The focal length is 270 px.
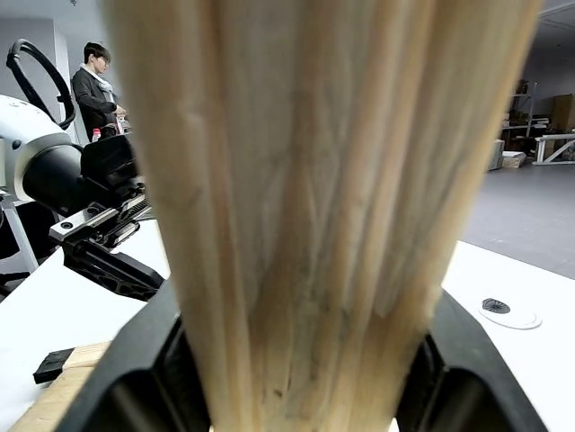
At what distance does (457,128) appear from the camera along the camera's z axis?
4.3 centimetres

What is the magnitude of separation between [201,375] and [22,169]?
0.757ft

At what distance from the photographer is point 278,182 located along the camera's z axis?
0.149 feet

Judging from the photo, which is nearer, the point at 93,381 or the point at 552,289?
the point at 93,381

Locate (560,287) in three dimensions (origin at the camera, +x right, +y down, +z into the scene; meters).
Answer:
(0.286, 0.062, 0.292)

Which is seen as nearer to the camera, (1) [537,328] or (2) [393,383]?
(2) [393,383]

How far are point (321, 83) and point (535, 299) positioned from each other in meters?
0.355

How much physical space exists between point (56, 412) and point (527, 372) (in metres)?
0.354

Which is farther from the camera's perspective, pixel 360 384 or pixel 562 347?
pixel 562 347

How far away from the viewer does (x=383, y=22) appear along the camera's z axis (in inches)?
1.43

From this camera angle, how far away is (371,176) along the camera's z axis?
0.045 m

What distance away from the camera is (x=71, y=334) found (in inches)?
12.09

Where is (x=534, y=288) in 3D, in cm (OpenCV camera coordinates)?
(25.9, 6.4, 29.6)

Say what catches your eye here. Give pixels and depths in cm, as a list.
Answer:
- leg (305, 217): 4.8 cm

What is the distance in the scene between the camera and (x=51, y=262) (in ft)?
1.721

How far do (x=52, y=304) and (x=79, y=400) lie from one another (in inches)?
17.76

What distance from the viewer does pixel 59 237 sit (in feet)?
0.574

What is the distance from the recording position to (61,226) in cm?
18.3
